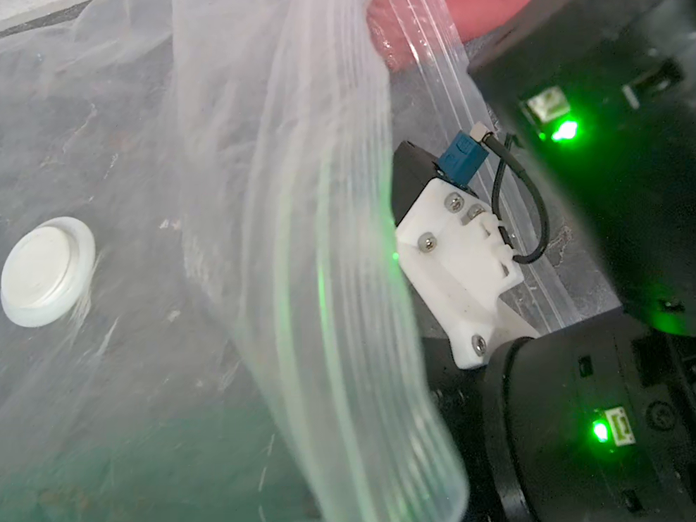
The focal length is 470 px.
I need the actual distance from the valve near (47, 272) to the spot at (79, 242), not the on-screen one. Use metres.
0.021 metres.
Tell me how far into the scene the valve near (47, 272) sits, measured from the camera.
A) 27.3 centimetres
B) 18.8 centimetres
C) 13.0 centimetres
A)
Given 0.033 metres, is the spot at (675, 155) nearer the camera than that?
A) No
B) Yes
A)
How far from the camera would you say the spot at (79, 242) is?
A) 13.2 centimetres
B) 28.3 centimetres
B)
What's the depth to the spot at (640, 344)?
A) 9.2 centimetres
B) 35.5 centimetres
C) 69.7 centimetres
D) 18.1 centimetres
A)
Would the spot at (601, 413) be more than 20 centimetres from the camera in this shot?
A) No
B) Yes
A)
